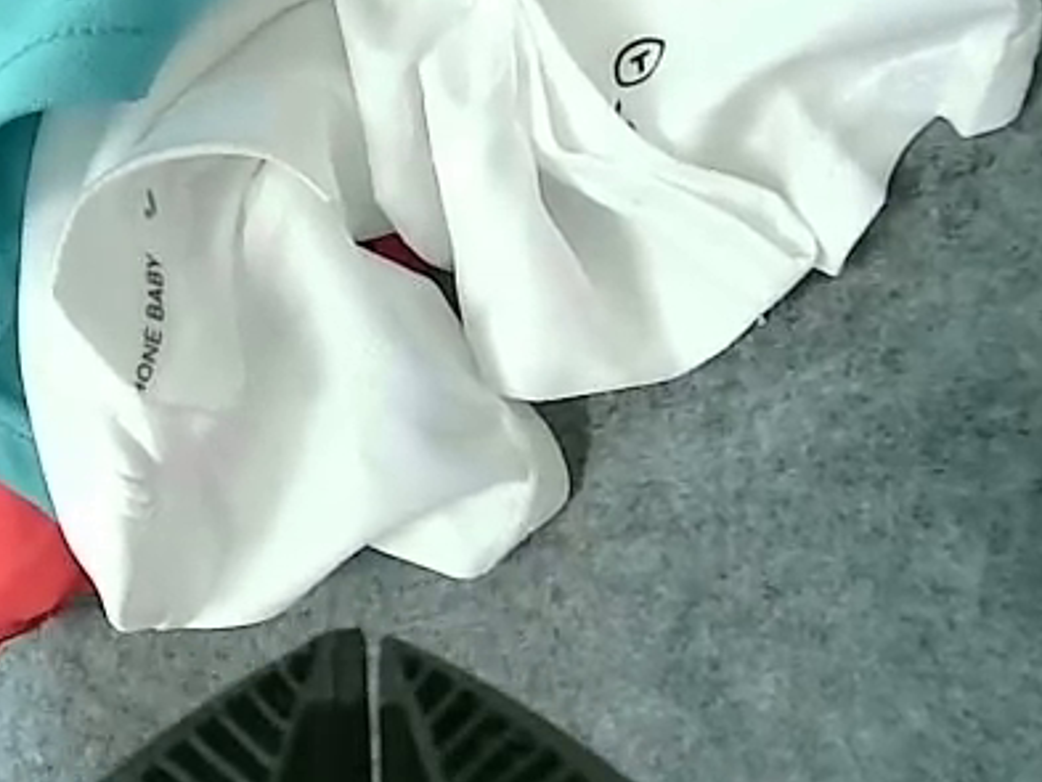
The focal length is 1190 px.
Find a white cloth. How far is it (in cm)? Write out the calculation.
Pixel: (650, 49)
Edge pixels: (361, 111), (1016, 111)
Apparent size = 1016 − 361 = 655 px
Real size ≈ 12.0 cm
Distance from the camera = focal length × real size ÷ apparent size = 1190 × 12.0 ÷ 655 = 21.8 cm
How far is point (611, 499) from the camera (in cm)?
25.2
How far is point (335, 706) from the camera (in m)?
0.117
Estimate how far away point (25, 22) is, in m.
0.190
